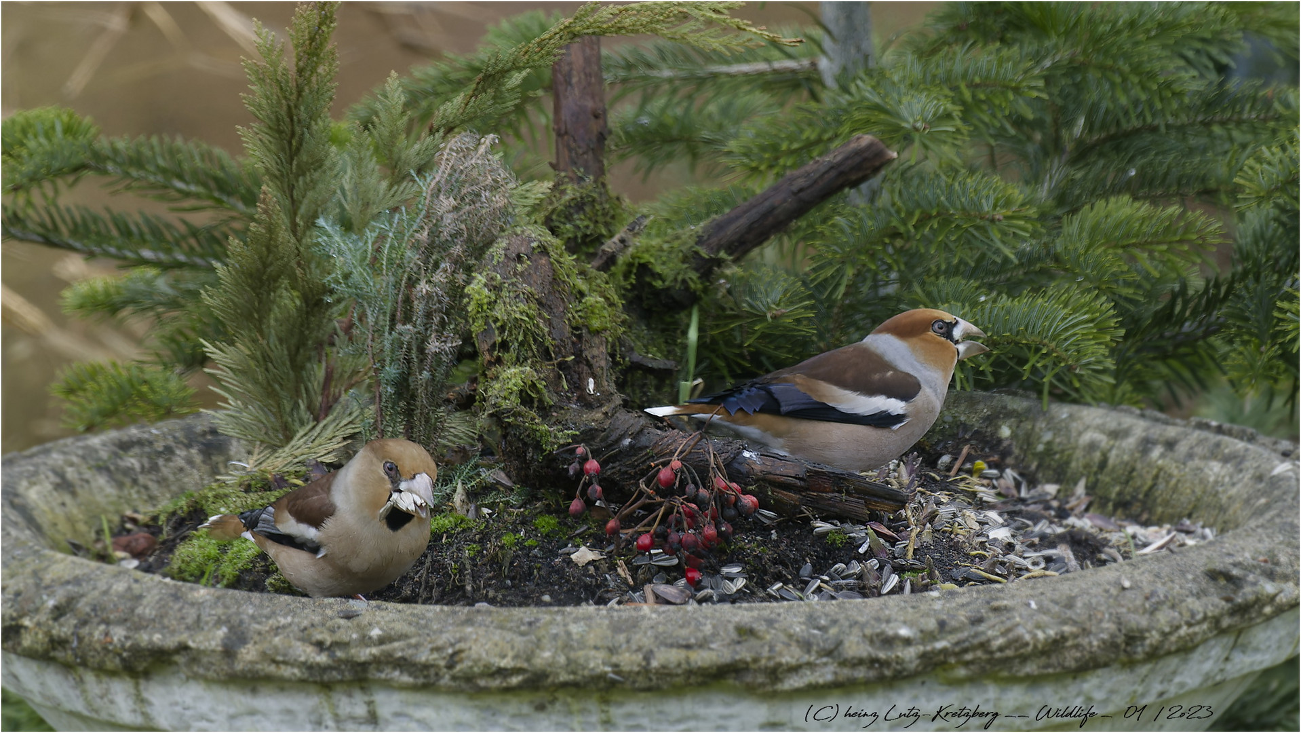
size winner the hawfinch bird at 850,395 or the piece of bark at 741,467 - The hawfinch bird
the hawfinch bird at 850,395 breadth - 63 mm
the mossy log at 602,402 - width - 102 mm
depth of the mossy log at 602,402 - 522 mm
